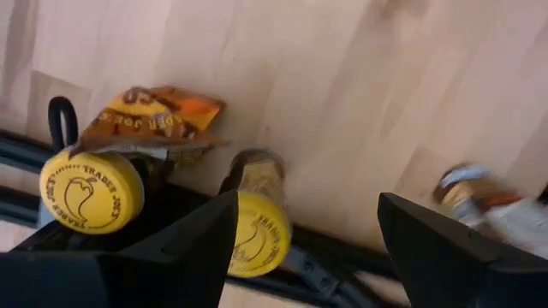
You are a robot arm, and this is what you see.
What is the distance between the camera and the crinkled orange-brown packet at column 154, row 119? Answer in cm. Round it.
I'd say 15 cm.
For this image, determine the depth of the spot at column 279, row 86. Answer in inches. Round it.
I'd estimate 9 in.
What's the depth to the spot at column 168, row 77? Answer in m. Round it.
Somewhere near 0.23 m.
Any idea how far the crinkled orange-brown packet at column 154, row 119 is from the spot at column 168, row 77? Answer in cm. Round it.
Looks like 9 cm.
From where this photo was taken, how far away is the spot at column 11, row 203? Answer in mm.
The camera is 239 mm from the spot at column 11, row 203.
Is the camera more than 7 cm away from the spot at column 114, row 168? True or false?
True
